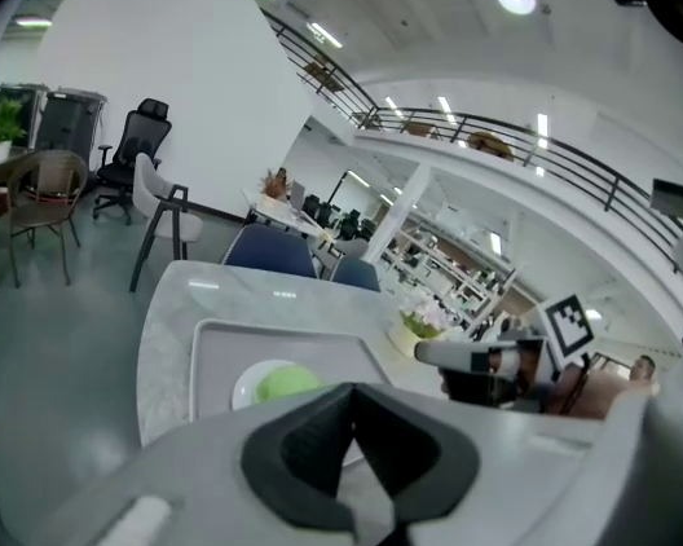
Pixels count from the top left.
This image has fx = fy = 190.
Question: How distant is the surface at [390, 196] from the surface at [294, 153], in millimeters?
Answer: Roughly 2990 millimeters in a straight line.

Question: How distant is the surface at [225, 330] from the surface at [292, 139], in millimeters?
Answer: Roughly 3034 millimeters in a straight line.

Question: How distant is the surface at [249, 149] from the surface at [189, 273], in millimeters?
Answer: Roughly 2642 millimeters in a straight line.

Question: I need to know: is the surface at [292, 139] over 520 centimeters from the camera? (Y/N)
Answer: N

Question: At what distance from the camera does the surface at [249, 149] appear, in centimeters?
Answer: The depth is 226.5 centimeters.

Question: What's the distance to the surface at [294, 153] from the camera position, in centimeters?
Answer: About 476.5 centimeters.

